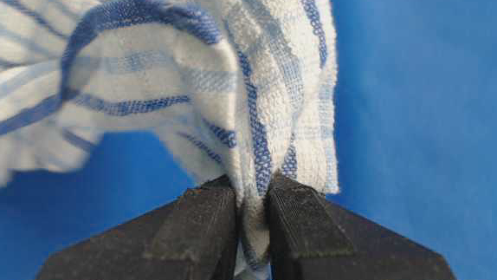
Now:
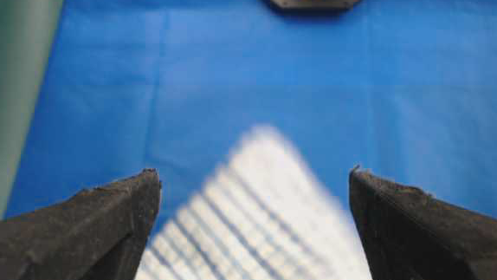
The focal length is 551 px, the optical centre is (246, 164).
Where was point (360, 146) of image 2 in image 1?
out of view
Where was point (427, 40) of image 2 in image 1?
out of view
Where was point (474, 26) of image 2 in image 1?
out of view
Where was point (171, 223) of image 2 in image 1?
out of view
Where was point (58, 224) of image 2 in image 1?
on the gripper
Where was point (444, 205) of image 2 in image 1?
on the gripper
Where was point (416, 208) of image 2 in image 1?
on the gripper
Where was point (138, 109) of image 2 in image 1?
out of view
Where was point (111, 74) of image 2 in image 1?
out of view
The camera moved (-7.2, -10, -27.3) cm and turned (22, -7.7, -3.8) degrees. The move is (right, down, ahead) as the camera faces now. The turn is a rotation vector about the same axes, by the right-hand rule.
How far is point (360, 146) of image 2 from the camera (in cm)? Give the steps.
Same point in image 1: out of view, so can't triangulate
Depth ≈ 62.6 cm
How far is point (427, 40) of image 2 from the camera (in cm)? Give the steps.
Same point in image 1: out of view, so can't triangulate
Depth ≈ 67.2 cm
